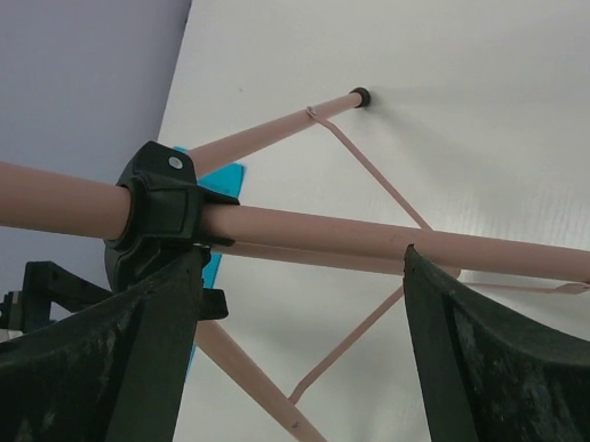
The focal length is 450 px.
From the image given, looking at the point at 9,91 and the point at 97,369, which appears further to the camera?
the point at 9,91

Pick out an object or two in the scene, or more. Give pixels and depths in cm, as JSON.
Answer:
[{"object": "pink tube", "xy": [409, 239], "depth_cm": 16.3}, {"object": "collar", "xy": [164, 202], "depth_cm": 15.3}]

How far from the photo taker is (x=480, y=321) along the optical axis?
86 mm

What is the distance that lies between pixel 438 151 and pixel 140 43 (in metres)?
0.639

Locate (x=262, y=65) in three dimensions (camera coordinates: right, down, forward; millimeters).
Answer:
(-43, -208, 595)

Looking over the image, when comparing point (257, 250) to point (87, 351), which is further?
point (257, 250)

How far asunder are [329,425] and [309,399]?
33 mm

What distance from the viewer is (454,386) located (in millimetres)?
93

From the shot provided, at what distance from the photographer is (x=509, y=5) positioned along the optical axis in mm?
348

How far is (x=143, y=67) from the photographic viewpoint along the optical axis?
0.814m

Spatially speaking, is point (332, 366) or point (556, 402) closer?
point (556, 402)

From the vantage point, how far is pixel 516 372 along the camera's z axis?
63 mm

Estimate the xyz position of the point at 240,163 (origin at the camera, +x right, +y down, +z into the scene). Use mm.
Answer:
(-71, -76, 593)

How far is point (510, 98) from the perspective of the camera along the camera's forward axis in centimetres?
33.7

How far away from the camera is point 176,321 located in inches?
4.87

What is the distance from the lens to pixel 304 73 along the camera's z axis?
527mm

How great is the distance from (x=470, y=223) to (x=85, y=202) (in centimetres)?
28.8

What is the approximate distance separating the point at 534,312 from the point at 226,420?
1.231 ft
